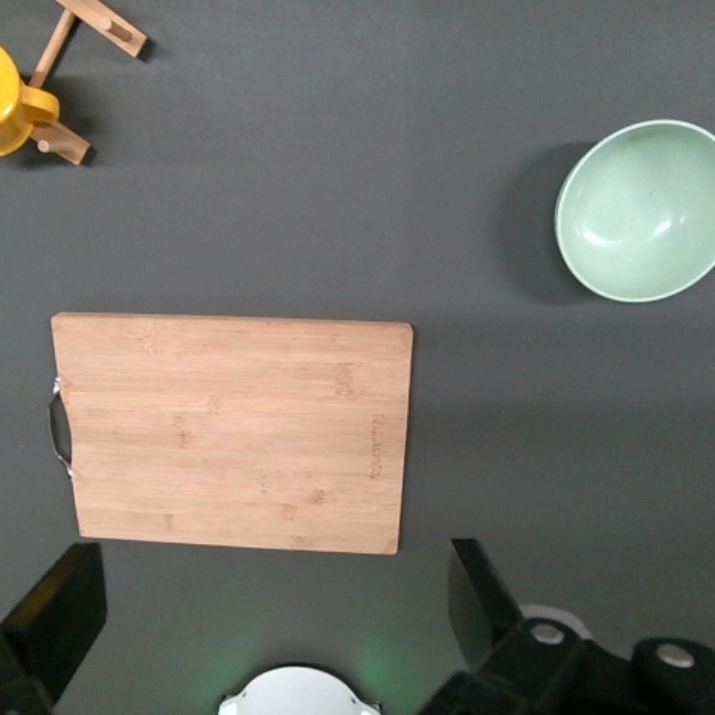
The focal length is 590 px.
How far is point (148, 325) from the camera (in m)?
0.537
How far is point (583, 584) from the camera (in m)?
0.604
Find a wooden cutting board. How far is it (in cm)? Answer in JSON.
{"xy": [224, 432], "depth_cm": 56.4}
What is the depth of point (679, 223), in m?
0.472
